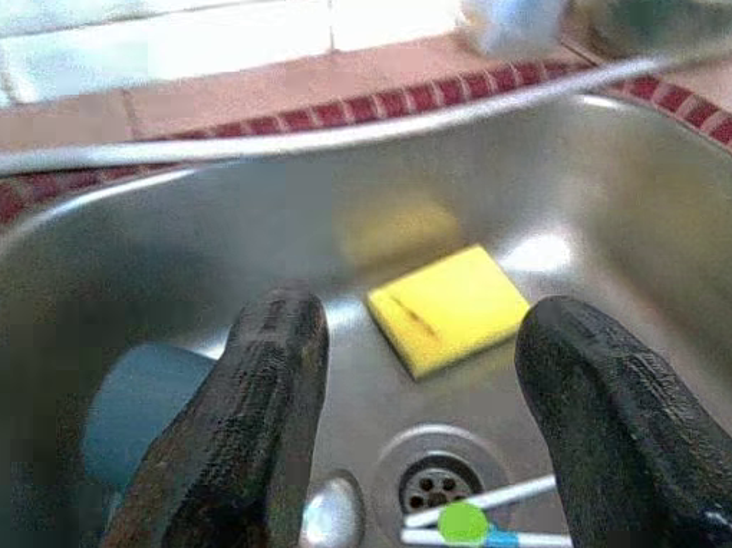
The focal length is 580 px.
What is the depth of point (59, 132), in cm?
30.4
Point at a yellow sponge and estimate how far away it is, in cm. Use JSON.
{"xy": [452, 307], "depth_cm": 39.7}
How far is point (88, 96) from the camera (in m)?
0.330
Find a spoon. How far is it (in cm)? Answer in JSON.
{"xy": [335, 511], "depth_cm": 31.8}
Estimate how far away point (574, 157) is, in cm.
38.7
